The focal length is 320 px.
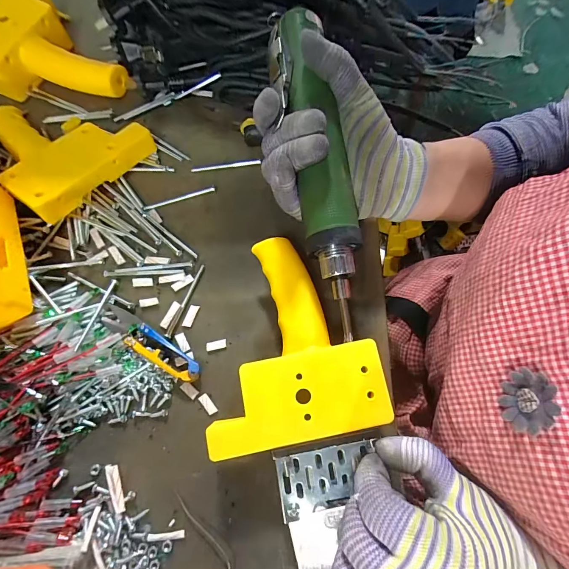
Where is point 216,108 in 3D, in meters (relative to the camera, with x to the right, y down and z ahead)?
(-0.070, -0.182, 0.359)

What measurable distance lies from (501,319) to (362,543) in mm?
156

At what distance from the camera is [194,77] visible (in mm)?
368

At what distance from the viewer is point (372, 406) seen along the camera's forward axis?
0.703ft

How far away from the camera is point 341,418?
0.213m

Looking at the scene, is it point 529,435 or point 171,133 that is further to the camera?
point 171,133

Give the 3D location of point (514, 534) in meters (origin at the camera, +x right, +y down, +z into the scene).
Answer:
(0.138, 0.150, 0.177)

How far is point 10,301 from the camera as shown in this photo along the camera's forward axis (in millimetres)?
247

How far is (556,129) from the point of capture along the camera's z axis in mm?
289

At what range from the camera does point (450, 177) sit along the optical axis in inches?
10.49

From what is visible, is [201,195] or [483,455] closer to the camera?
[483,455]

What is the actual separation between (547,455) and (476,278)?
0.115 meters

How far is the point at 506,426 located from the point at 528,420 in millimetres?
16

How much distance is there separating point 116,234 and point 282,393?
22.0 centimetres

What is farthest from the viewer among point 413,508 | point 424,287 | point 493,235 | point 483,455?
point 424,287

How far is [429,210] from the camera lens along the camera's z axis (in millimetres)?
283

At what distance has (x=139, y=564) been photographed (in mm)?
217

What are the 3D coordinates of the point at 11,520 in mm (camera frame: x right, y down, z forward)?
(-185, 161, 219)

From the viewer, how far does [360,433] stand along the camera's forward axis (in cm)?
21.0

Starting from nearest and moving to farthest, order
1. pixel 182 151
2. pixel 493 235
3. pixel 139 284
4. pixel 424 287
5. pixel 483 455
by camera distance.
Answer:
pixel 483 455 → pixel 493 235 → pixel 139 284 → pixel 182 151 → pixel 424 287

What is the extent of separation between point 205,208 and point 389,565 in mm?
307

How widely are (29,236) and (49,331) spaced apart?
103 mm

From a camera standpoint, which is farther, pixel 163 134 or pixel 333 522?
pixel 163 134
